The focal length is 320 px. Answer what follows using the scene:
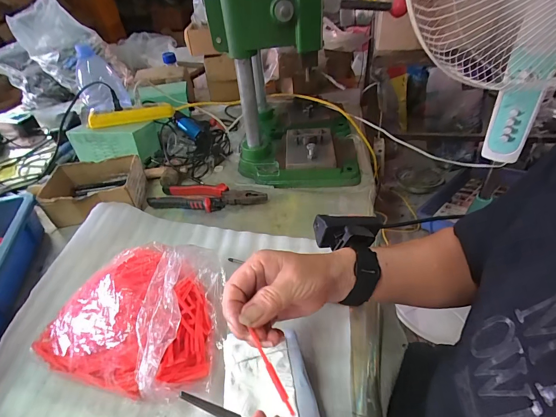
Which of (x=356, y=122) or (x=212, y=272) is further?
(x=356, y=122)

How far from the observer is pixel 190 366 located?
36.1 centimetres

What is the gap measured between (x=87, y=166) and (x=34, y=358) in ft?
1.30

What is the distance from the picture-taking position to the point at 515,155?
0.63 m

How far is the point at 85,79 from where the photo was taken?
2.381 ft

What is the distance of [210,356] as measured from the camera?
361 millimetres

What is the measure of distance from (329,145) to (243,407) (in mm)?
513

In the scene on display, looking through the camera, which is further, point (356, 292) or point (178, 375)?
point (178, 375)

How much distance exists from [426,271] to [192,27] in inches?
39.85

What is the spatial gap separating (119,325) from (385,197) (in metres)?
1.19

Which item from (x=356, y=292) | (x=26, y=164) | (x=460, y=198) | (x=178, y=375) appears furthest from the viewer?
(x=460, y=198)

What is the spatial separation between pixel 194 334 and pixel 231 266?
0.12 m

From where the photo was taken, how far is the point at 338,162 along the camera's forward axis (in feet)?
2.10

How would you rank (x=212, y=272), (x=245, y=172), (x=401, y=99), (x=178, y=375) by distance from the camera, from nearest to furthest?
(x=178, y=375) < (x=212, y=272) < (x=245, y=172) < (x=401, y=99)

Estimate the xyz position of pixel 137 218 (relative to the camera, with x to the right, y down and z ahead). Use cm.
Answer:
(-24.9, 1.7, 56.2)

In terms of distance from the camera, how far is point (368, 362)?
0.38 metres

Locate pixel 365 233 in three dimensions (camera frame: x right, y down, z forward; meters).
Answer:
(0.091, 0.026, 0.330)

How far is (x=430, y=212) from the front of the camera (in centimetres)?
121.5

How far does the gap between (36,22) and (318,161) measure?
94.3 centimetres

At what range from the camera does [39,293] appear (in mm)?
441

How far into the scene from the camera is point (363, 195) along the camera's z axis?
24.07 inches

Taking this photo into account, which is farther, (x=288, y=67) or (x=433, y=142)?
(x=433, y=142)

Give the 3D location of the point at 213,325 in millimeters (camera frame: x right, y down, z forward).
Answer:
(-77, 141, 381)
